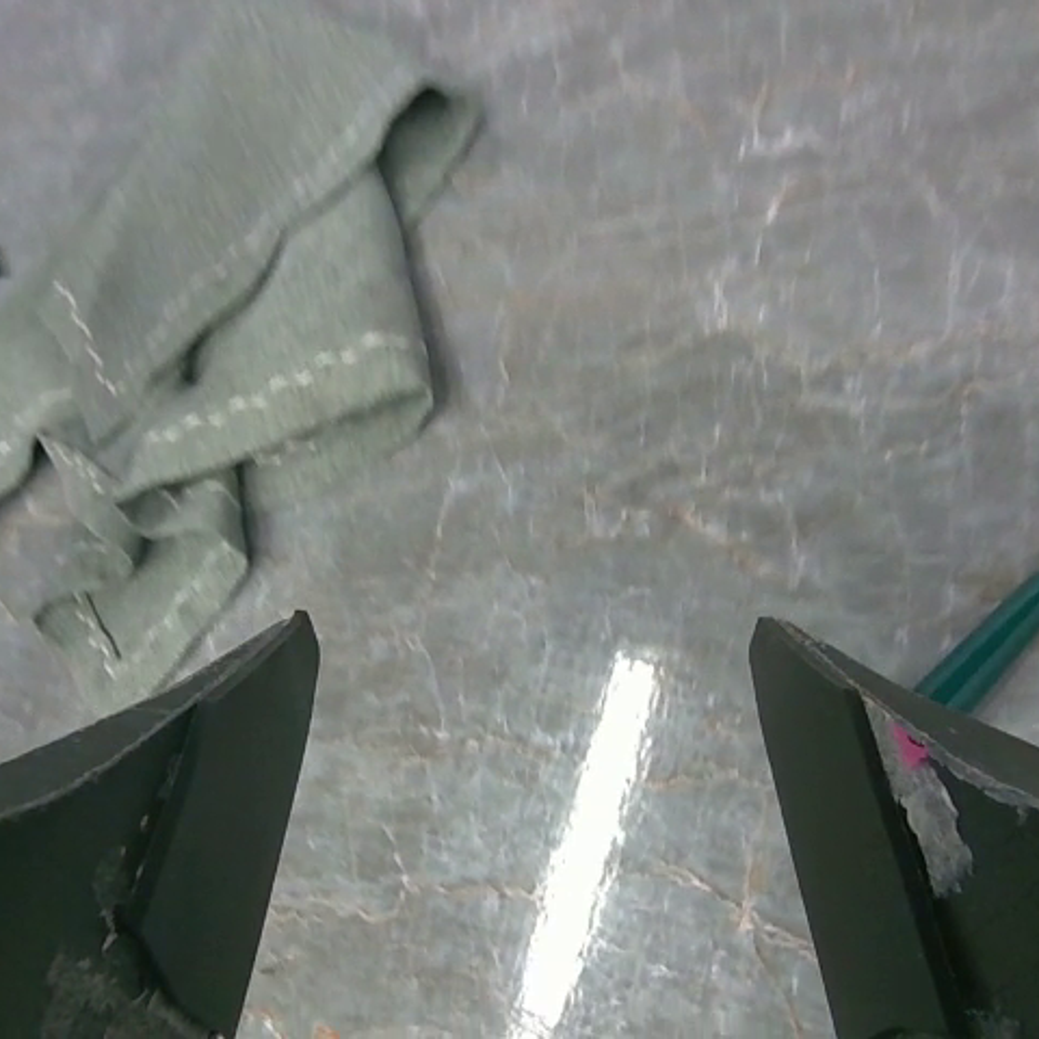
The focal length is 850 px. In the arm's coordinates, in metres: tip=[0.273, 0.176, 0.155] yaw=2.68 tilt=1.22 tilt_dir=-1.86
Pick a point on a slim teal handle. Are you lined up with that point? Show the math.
Slim teal handle: at (983, 659)
Spot straight below the gripper: (725, 709)
Error right in the picture ~ 0.077 m
Error up in the picture ~ 0.009 m
Picture right, in the arm's axes = (cos(yaw), sin(yaw)) = (cos(2.68), sin(2.68)) = (-0.895, 0.445)
Picture up, in the arm's axes = (-sin(yaw), cos(yaw)) = (-0.445, -0.895)
Move = error right * picture right + error up * picture up = 0.077 * (-0.895, 0.445) + 0.009 * (-0.445, -0.895) = (-0.073, 0.026) m
Goal = tip + move = (0.273, 0.176) + (-0.073, 0.026) = (0.200, 0.202) m
Length of the move = sqrt((-0.073)**2 + 0.026**2) = 0.077 m
Lined up (within 0.02 m)? 0.077 >= 0.02, so no
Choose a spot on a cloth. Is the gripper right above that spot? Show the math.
Cloth: at (213, 351)
Spot straight below the gripper: (725, 709)
Error right in the picture ~ -0.220 m
Error up in the picture ~ 0.171 m
Picture right, in the arm's axes = (cos(yaw), sin(yaw)) = (cos(2.68), sin(2.68)) = (-0.895, 0.445)
Picture up, in the arm's axes = (-sin(yaw), cos(yaw)) = (-0.445, -0.895)
Move = error right * picture right + error up * picture up = -0.220 * (-0.895, 0.445) + 0.171 * (-0.445, -0.895) = (0.121, -0.251) m
Goal = tip + move = (0.273, 0.176) + (0.121, -0.251) = (0.394, -0.075) m
Length of the move = sqrt(0.121**2 + (-0.251)**2) = 0.279 m
Lined up (within 0.02 m)? 0.279 >= 0.02, so no
